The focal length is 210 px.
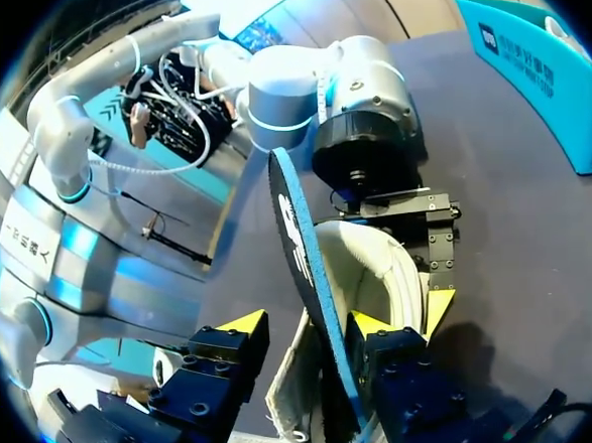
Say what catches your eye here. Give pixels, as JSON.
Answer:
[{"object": "insole", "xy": [300, 240]}]

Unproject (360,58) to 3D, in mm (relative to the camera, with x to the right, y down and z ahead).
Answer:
(73, -199, 192)

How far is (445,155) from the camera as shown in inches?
7.93

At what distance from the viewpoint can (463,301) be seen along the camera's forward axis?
0.428 feet

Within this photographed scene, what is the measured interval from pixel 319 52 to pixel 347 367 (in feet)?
1.008

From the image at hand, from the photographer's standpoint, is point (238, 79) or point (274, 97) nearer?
point (274, 97)

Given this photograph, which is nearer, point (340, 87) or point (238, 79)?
point (340, 87)

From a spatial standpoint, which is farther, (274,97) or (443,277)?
(274,97)

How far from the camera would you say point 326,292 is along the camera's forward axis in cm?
7.9

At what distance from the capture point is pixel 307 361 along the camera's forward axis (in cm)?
12.7

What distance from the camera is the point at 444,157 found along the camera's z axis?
201mm

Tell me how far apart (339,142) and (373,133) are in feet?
0.072

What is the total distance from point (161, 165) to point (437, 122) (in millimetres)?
2467

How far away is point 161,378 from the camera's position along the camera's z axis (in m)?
0.998

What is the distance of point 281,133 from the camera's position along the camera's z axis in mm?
292

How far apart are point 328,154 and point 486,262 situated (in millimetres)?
167

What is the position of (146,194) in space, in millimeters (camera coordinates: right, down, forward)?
(-1595, -309, 1852)

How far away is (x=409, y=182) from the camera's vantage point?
5.73 inches
